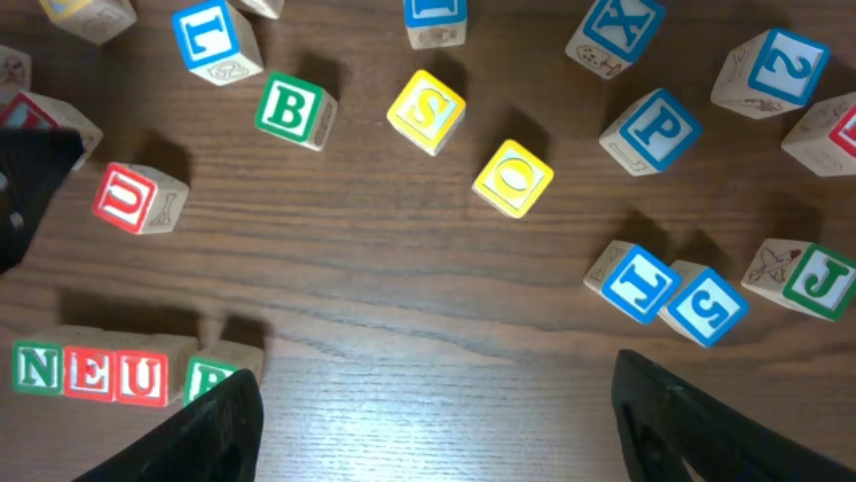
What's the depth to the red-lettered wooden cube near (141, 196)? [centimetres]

The red-lettered wooden cube near (141, 196) sits about 22.9 cm away.

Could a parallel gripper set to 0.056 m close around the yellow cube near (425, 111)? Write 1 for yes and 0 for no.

1

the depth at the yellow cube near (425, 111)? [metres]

0.216 m, roughly.

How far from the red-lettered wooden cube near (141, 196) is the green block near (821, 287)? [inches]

I get 13.7 in.

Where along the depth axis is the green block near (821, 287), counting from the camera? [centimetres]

20.8 cm or so.

